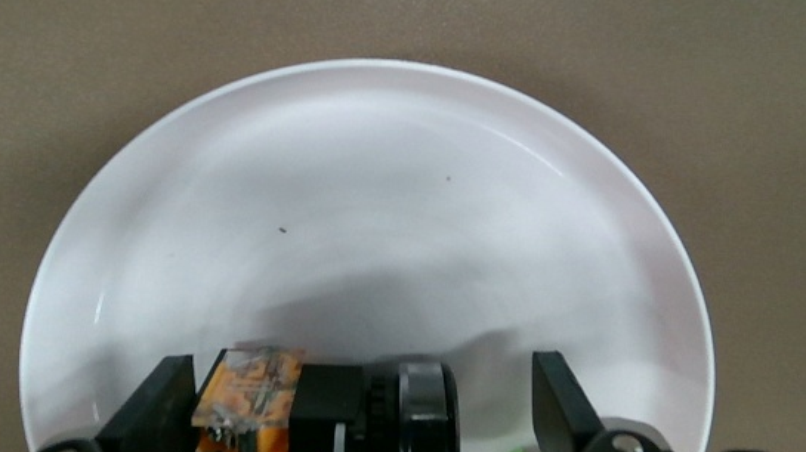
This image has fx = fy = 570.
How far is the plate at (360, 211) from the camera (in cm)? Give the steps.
Physical span ≈ 16.5 cm
Edges: (49, 245), (697, 283)
Span in pixels = √((697 - 49)² + (283 - 245)²) = 649 px
Depth = focal length · physical span / span in pixels = 570 · 16.5 / 649 = 14.5 cm
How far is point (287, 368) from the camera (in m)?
0.156
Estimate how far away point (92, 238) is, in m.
0.149
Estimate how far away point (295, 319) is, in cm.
16.5
